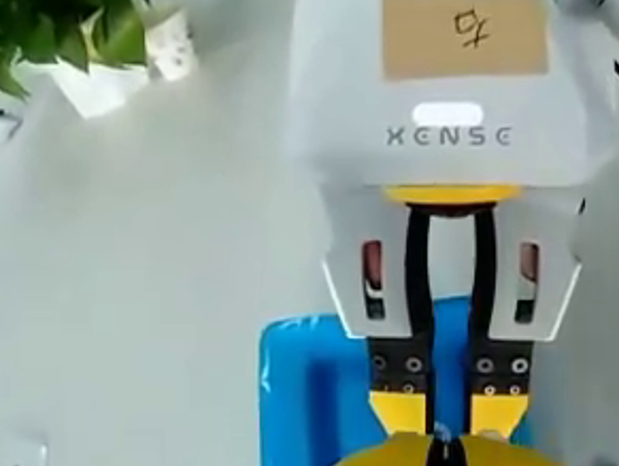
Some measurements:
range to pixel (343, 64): 0.068 metres
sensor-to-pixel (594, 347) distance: 0.211 metres
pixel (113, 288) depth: 0.348 metres
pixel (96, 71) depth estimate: 0.476 metres
